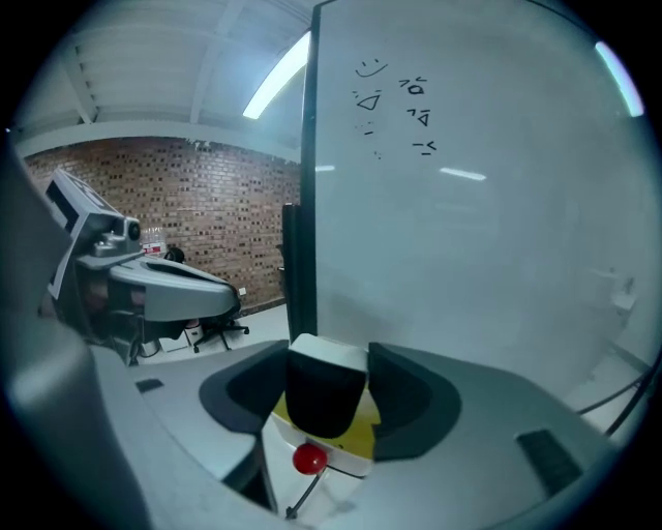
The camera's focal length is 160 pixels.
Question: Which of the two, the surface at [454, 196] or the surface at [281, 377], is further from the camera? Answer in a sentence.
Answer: The surface at [454, 196] is farther.

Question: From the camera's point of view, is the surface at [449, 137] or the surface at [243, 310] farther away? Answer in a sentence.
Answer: The surface at [243, 310] is farther.

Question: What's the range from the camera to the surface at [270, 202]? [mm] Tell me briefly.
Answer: Estimated at 2258mm.

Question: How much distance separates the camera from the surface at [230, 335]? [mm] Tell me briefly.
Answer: Around 1717mm.

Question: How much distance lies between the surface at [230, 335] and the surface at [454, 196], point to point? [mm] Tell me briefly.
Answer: Roughly 2366mm in a straight line.

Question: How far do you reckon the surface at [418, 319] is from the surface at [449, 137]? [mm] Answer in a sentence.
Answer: That's roughly 179mm.

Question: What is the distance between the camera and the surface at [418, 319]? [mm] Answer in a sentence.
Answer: Its depth is about 138mm.

